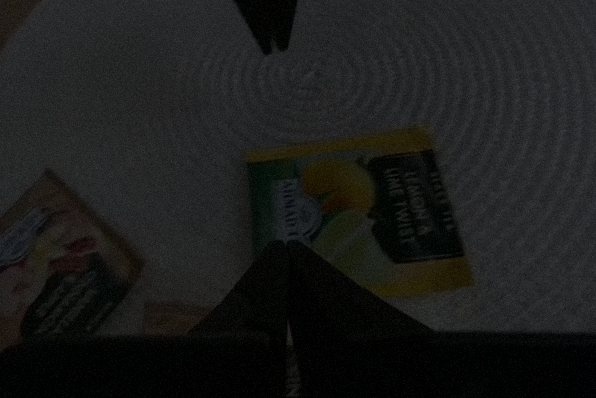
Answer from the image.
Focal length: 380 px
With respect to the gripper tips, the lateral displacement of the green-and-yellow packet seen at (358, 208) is 0.028 m to the right.
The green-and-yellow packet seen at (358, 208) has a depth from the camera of 0.141 m.
